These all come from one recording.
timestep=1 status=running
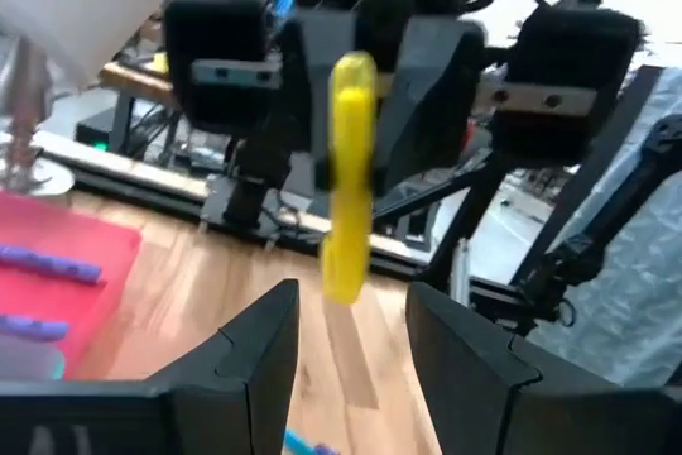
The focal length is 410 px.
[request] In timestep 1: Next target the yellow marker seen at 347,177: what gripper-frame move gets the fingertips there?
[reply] Left by 0.3 cm, up by 3.0 cm, forward by 1.6 cm.
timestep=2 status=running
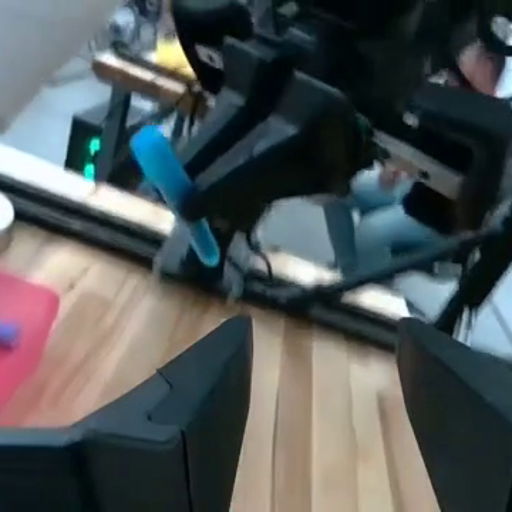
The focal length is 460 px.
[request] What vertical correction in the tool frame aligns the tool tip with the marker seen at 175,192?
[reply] Up by 1.8 cm.
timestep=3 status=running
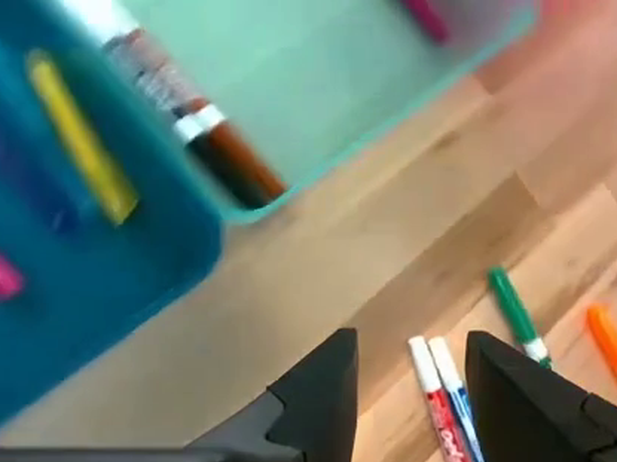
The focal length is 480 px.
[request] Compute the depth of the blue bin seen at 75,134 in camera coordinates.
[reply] Approximately 21.4 cm.
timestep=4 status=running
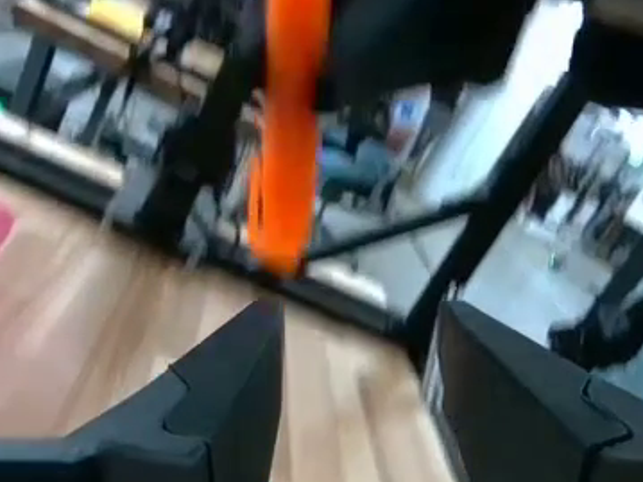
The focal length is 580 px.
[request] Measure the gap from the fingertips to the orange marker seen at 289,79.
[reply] Approximately 4.9 cm.
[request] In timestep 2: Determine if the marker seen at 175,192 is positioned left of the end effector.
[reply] Yes.
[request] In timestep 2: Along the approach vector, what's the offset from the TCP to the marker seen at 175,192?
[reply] Approximately 8.5 cm.
